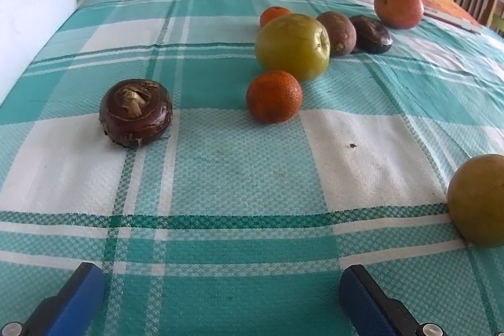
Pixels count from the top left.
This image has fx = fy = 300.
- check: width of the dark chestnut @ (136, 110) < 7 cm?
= yes
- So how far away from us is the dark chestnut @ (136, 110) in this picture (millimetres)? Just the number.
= 148
